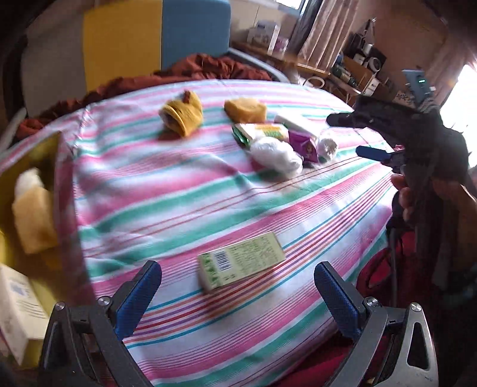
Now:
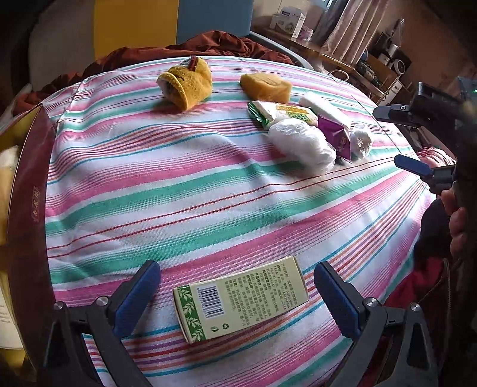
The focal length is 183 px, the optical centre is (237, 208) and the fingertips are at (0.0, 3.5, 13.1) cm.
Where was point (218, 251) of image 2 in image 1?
[221, 236]
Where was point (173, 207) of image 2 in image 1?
[187, 209]
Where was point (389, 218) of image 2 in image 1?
[357, 205]
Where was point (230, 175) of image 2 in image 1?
[224, 184]
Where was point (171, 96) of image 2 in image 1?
[172, 125]
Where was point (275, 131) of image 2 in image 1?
[255, 149]
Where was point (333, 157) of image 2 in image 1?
[299, 163]
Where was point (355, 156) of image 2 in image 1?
[324, 159]
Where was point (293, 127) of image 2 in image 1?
[267, 145]
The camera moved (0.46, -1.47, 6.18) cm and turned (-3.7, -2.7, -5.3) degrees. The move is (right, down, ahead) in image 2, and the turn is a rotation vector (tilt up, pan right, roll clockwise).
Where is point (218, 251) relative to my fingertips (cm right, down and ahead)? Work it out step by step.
Same point in image 1: (221, 236)
Lens distortion: small
With the camera's turn undone = (221, 236) rotated by (3.7, 2.7, 5.3) degrees = (228, 223)
Shift in y = 223 - 251 = -28 px
Pixels from centre = 223 - 208 = 15 px
Depth = (focal length * move down - pixels from centre * move ahead) / shift = (183 * (-1.47) - 15 * 6.18) / (-28) = (-269.01 - 92.7) / (-28) = -361.71 / (-28) = 12.9 cm
Right of the camera = (x - centre x) * depth / focal length = (218 - 237) * 12.9 / 183 = -1.3 cm
Down from the camera = (y - centre y) * depth / focal length = (251 - 208) * 12.9 / 183 = 3.0 cm
From the fingertips = (right, down, depth) - fingertips = (-1.3, 3.0, 12.9) - (0.0, 3.5, 13.1) = (-1.3, -0.5, -0.2) cm
Between the fingers? yes
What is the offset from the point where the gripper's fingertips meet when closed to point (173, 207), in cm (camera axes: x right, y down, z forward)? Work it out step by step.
Same point in image 1: (187, 209)
Lens distortion: small
With the camera's turn undone = (187, 209) rotated by (3.7, 2.7, 5.3) degrees = (197, 193)
Shift in x = 197 - 173 = 24 px
Pixels from centre = 197 - 237 = -40 px
Depth = (focal length * move right - pixels from centre * move ahead) / shift = (183 * 0.46 - (-40) * 6.18) / 24 = (84.18 - (-247.2)) / 24 = 331.38 / 24 = 13.8 cm
Right of the camera: about -5.1 cm
Down from the camera: about 0.0 cm
From the fingertips = (right, down, depth) - fingertips = (-5.1, 0.0, 13.8) - (0.0, 3.5, 13.1) = (-5.1, -3.5, 0.7) cm
Between the fingers? no
